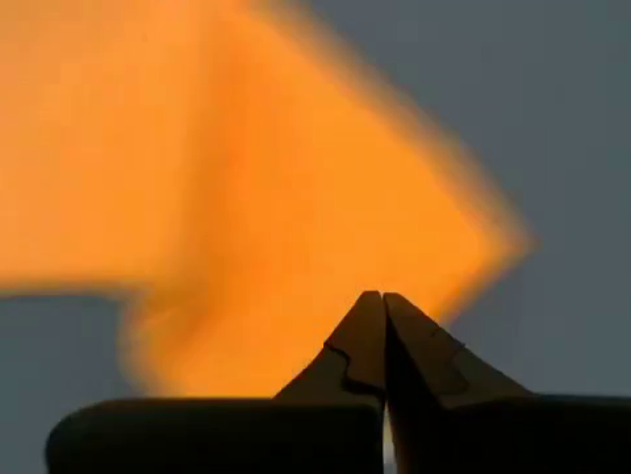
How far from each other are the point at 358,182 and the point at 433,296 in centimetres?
6.6

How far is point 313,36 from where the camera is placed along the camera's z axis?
22.1 cm

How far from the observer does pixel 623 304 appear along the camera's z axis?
0.660 feet

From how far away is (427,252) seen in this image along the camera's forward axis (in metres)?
0.205

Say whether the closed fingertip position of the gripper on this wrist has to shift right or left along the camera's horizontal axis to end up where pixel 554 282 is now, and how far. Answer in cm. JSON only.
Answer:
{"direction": "right", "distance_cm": 10.2}

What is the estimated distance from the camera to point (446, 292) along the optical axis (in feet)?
0.667

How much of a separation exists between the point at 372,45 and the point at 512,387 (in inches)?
8.07

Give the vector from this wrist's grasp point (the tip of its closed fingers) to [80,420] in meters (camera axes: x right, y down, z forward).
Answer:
(-0.035, -0.004, -0.073)

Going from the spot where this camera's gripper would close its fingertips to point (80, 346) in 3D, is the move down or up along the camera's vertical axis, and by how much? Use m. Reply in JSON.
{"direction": "down", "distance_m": 0.033}

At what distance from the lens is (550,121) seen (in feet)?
0.709

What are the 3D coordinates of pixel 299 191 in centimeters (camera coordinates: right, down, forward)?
(-0.8, -2.2, 20.8)

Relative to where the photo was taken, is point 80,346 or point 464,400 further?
point 80,346

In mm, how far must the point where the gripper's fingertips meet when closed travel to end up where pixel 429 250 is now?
106

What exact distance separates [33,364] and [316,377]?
19.8 cm

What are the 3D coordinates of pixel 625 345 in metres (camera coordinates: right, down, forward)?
(0.150, 0.053, 0.198)

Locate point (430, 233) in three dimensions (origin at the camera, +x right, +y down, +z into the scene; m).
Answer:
(0.057, -0.002, 0.207)

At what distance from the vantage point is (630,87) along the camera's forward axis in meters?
0.218

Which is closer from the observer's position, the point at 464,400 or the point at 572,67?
the point at 464,400

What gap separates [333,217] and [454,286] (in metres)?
0.067

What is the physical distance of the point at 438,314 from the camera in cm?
20.2

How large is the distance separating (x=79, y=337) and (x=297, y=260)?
0.356 feet

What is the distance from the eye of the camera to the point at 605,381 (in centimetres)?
19.6

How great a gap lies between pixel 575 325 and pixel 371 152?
13.1cm

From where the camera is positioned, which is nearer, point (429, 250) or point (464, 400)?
point (464, 400)

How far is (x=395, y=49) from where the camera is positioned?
0.224m
